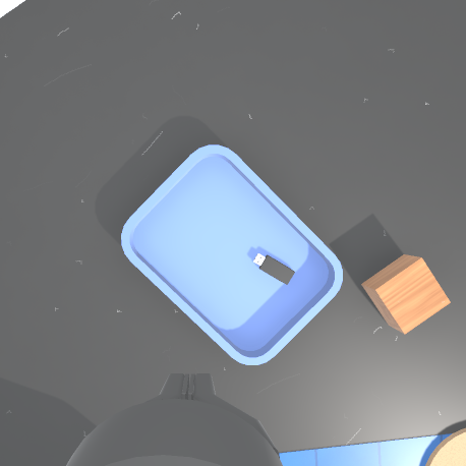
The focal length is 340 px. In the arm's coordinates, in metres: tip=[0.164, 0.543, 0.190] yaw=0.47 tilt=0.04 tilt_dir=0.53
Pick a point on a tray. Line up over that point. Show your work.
Tray: at (219, 251)
Where the gripper would land: (193, 321)
Offset right in the image ~ 0.020 m
Offset up in the image ~ 0.054 m
Image right, in the arm's axes = (cos(yaw), sin(yaw)) = (cos(0.47), sin(0.47)) = (0.892, 0.453)
Image up, in the arm's axes = (-sin(yaw), cos(yaw)) = (-0.453, 0.892)
Move = offset right * image right + offset up * image up = 0.020 * (0.892, 0.453) + 0.054 * (-0.453, 0.892) = (-0.007, 0.057) m
New position = tip + move = (0.164, 0.543) + (-0.007, 0.057) = (0.157, 0.600) m
Length of the move = sqrt((-0.007)**2 + 0.057**2) = 0.057 m
Lined up before the move (within 0.02 m)? 0.057 >= 0.02, so no
